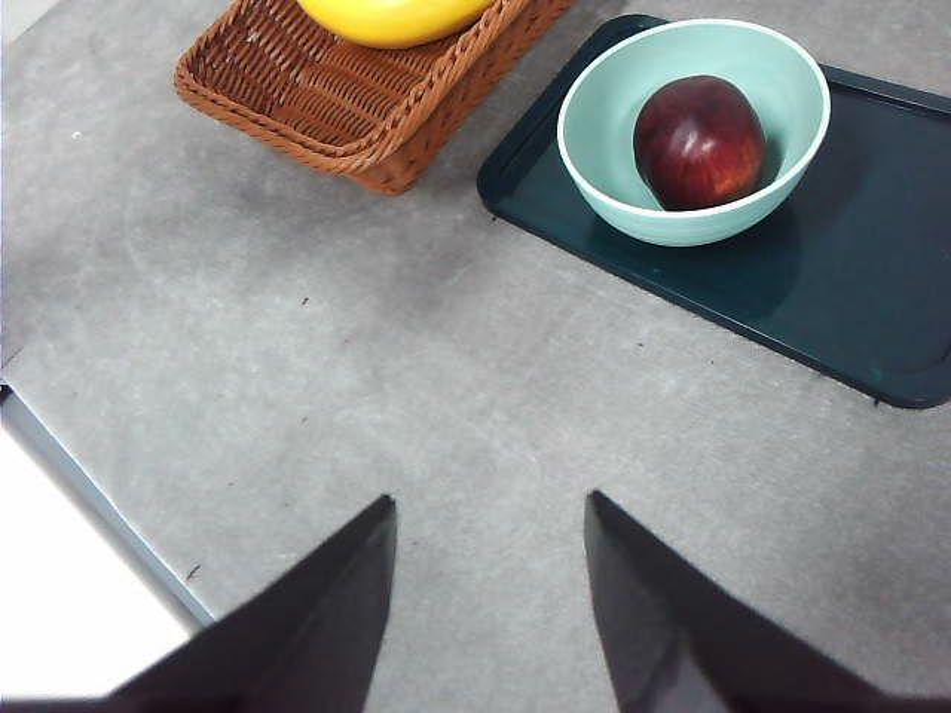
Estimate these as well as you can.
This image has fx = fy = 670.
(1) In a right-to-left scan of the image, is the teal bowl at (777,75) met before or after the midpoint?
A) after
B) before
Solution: B) before
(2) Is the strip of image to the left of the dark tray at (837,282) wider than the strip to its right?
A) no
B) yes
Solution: B) yes
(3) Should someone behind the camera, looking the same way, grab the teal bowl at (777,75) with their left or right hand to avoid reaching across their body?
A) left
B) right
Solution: B) right
